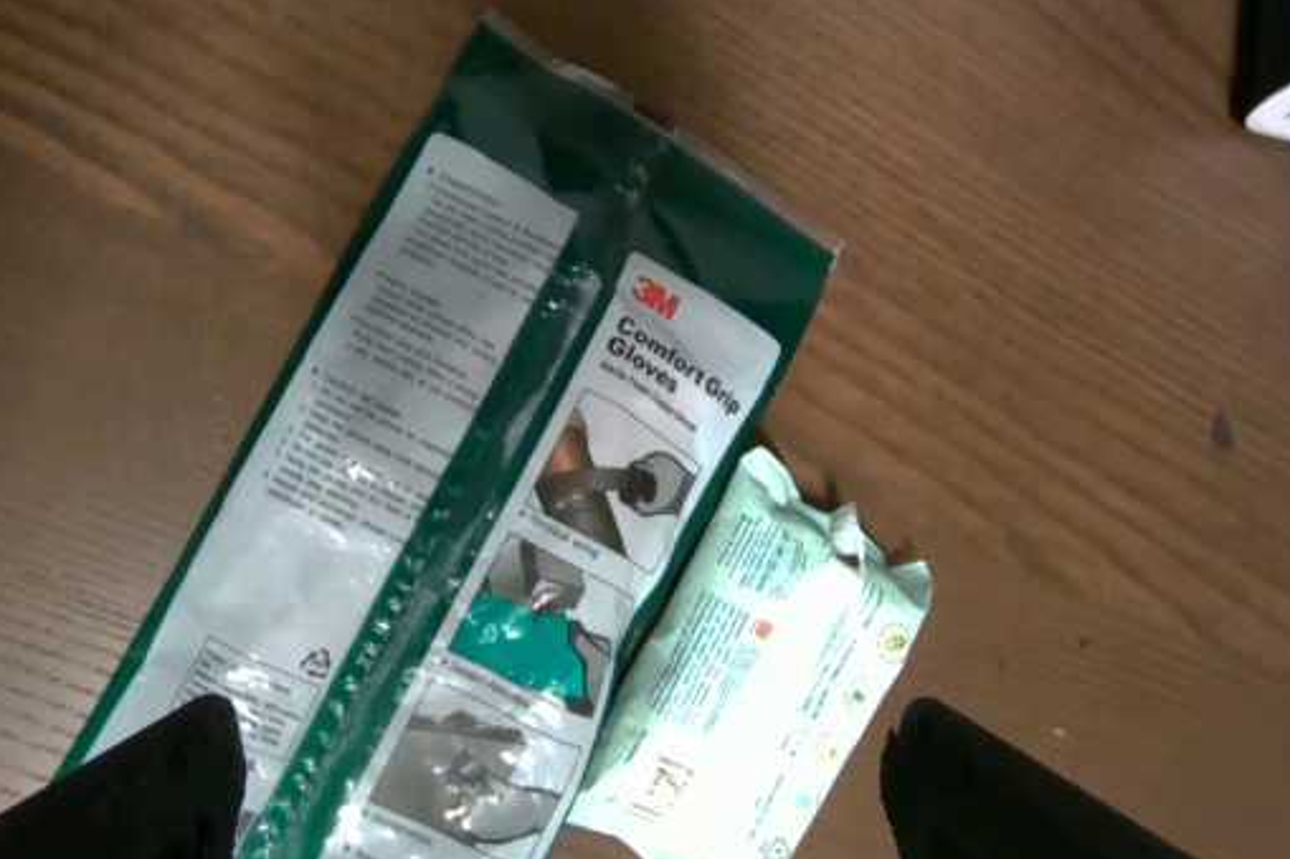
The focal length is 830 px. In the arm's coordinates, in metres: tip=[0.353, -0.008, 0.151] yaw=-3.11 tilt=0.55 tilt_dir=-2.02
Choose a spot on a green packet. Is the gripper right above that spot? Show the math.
Green packet: pixel (459, 513)
Where the gripper would land: (415, 579)
Gap right in the image ≈ 0.013 m
Gap up in the image ≈ 0.019 m
Image right, in the arm's axes = (cos(yaw), sin(yaw)) = (cos(-3.11), sin(-3.11)) = (-1.000, -0.032)
Image up, in the arm's axes = (-sin(yaw), cos(yaw)) = (0.032, -1.000)
Move = gap right × image right + gap up × image up = 0.013 × (-1.000, -0.032) + 0.019 × (0.032, -1.000) = (-0.012, -0.019) m
Goal = tip + move = (0.353, -0.008) + (-0.012, -0.019) = (0.341, -0.027) m
Distance to move = √((-0.012)² + (-0.019)²) = 0.022 m
Lined up (within 0.02 m)? 0.022 ≥ 0.02, so no
